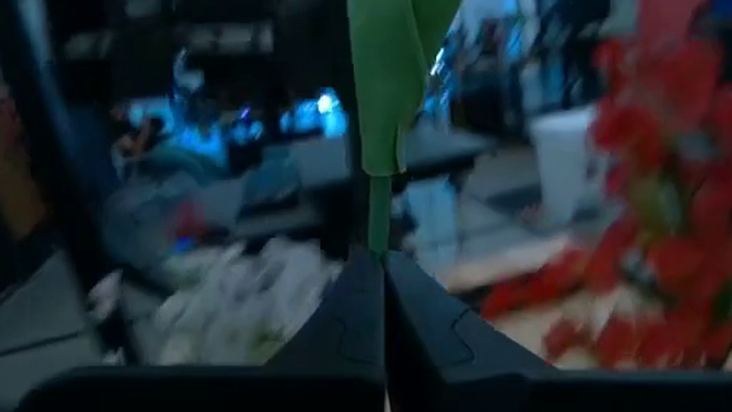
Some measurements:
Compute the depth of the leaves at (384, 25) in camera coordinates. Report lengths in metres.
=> 0.10
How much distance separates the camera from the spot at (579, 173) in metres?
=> 2.82
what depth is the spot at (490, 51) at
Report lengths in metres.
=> 4.78
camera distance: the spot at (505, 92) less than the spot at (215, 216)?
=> no
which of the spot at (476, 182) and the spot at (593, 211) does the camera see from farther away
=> spot at (476, 182)
